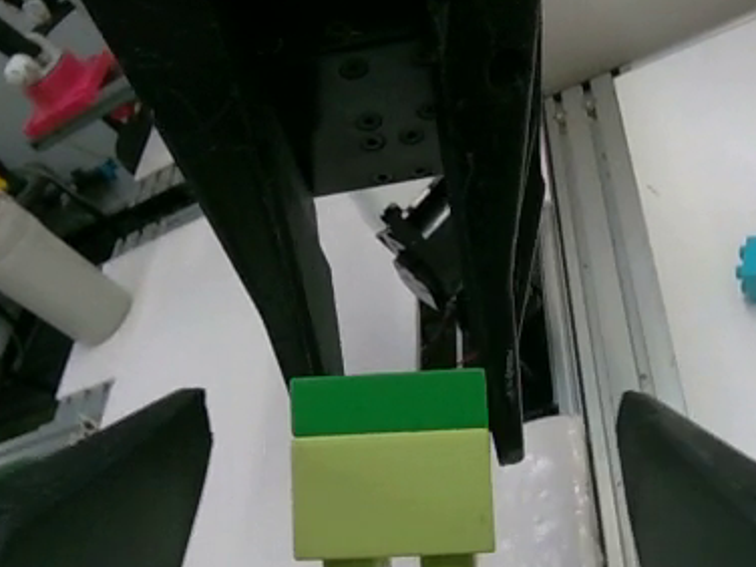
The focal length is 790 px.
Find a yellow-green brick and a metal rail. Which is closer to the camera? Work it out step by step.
Yellow-green brick: at (393, 503), depth: about 12.3 cm
Metal rail: at (582, 232), depth: about 63.6 cm
Depths: 12.3 < 63.6
Closer: yellow-green brick
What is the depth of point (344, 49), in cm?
16.7
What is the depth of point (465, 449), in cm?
12.4
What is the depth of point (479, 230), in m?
0.152
